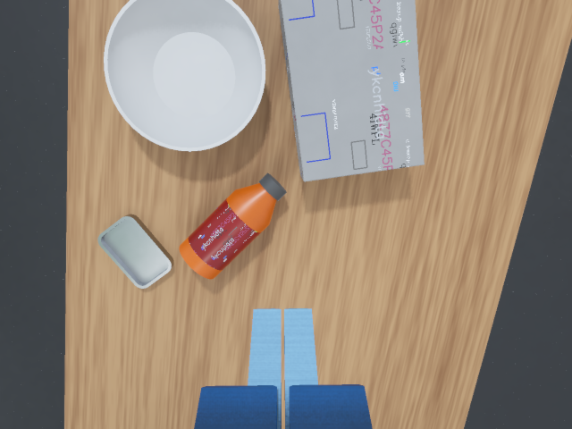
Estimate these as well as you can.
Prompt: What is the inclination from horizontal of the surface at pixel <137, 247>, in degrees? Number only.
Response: 0

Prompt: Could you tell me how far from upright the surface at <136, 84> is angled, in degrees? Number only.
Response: 42

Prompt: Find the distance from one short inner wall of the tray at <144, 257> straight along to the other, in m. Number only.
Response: 0.08

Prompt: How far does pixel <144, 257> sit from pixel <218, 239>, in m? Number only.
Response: 0.12

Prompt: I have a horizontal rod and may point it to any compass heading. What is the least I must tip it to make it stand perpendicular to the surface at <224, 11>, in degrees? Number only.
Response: 30

